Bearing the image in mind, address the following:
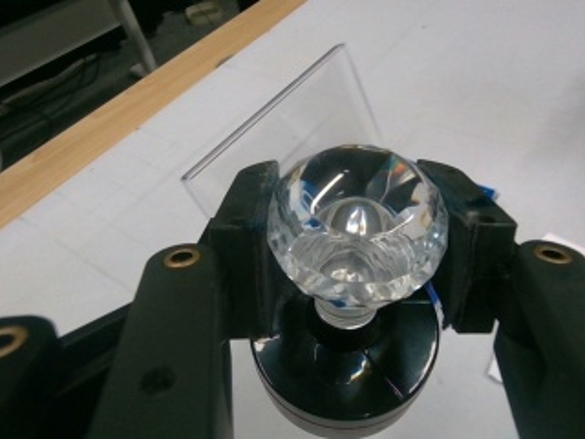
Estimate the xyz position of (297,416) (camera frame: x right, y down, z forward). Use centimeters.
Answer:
(0.1, 5.2, 10.5)

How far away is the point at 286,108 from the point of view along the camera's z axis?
0.23 m

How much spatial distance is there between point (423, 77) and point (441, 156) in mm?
111

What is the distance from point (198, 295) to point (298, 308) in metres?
0.05

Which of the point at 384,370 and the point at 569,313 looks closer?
the point at 569,313

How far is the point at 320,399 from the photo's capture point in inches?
3.94

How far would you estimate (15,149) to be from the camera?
1604 millimetres

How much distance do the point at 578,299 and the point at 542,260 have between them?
0.035ft

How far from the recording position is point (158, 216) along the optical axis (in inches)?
12.01

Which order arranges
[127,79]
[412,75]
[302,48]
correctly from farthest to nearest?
[127,79] → [302,48] → [412,75]

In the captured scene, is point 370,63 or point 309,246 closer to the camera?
point 309,246

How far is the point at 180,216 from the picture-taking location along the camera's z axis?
0.30 meters

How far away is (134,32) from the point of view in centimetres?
165.7

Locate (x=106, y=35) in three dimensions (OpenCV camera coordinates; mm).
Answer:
(-808, -806, 1809)

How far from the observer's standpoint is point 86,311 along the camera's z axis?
0.855 ft

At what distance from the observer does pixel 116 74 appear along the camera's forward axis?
6.059 feet

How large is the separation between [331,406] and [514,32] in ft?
1.47

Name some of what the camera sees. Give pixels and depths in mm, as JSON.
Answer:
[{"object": "stamp", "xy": [355, 229], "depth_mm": 84}]
